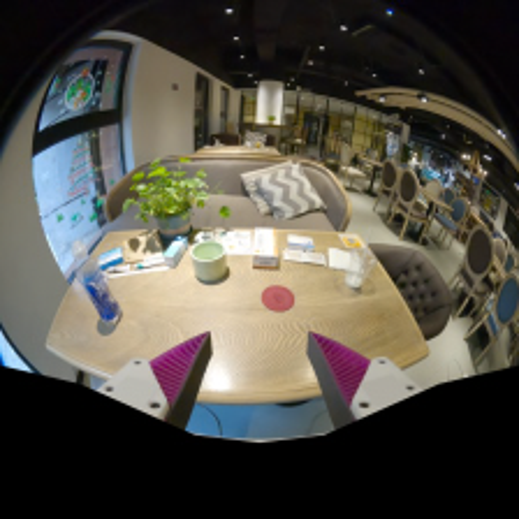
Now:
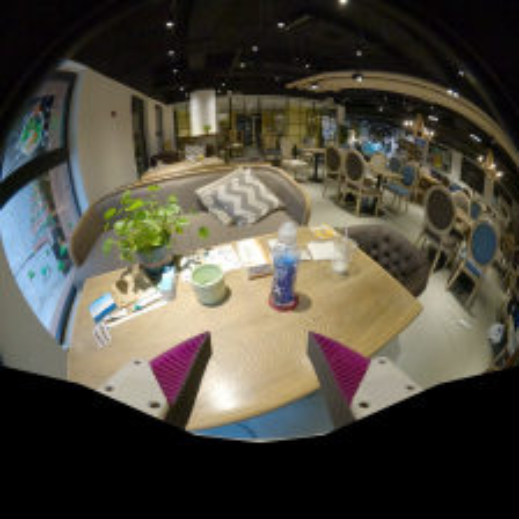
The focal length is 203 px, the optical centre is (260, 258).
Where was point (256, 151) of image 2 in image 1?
[318, 152]
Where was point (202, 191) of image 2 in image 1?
[247, 176]
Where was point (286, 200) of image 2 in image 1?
[328, 203]
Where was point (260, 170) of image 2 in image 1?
[309, 167]
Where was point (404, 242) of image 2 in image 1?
[435, 275]
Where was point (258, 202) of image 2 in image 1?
[299, 198]
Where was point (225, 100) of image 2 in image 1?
[294, 95]
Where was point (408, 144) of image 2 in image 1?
[465, 180]
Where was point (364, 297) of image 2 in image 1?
[368, 322]
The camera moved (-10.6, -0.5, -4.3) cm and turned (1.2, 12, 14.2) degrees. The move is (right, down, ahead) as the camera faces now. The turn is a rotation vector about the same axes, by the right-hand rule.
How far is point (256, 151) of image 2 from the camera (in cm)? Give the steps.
In image 1: (318, 152)
Lens distortion: too large to triangulate
Depth by eye ≈ 585.8 cm
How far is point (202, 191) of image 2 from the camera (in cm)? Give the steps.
In image 1: (247, 176)
Lens distortion: too large to triangulate
Depth by eye ≈ 147.8 cm
